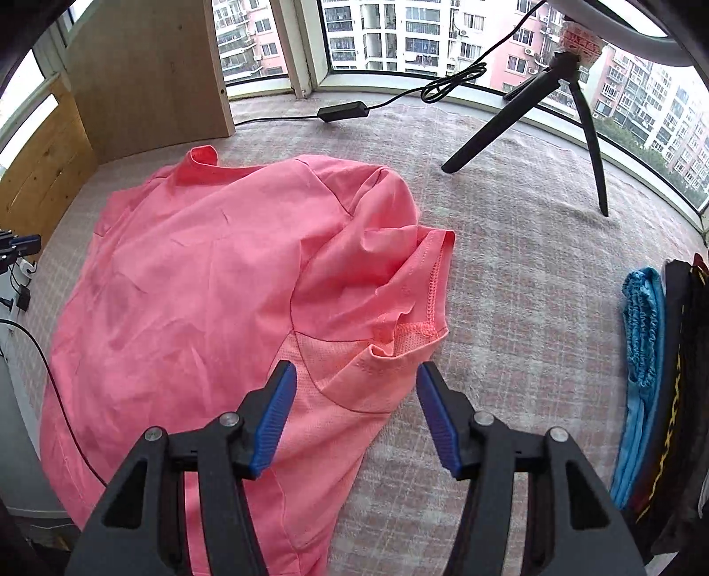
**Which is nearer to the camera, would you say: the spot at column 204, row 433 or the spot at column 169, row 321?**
The spot at column 204, row 433

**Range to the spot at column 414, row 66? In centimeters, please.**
29.7 centimetres

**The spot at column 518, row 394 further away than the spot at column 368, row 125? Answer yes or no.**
No

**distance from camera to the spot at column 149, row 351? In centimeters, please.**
15.6 centimetres

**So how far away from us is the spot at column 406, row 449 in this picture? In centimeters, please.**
14.2 centimetres

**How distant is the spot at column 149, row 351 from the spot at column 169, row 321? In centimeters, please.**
2.9 centimetres

